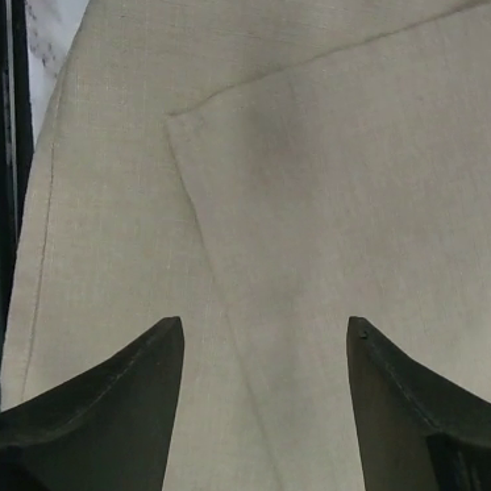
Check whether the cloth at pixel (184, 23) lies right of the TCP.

no

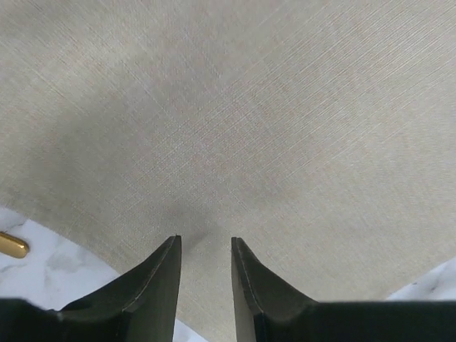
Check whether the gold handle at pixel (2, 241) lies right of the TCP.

no

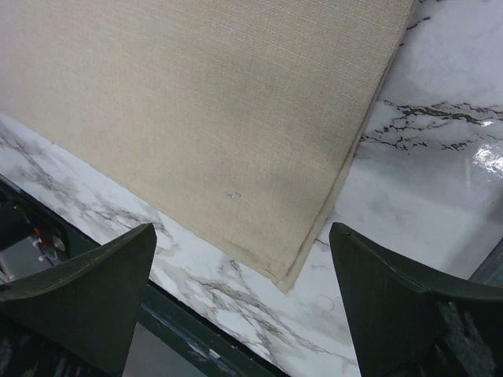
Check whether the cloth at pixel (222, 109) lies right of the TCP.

no

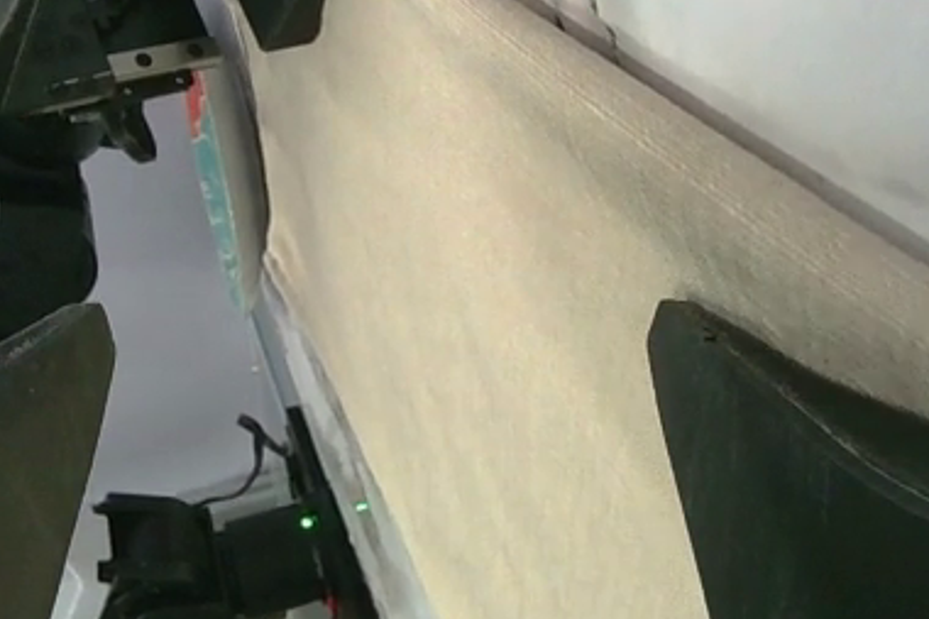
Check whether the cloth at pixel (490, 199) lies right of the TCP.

yes

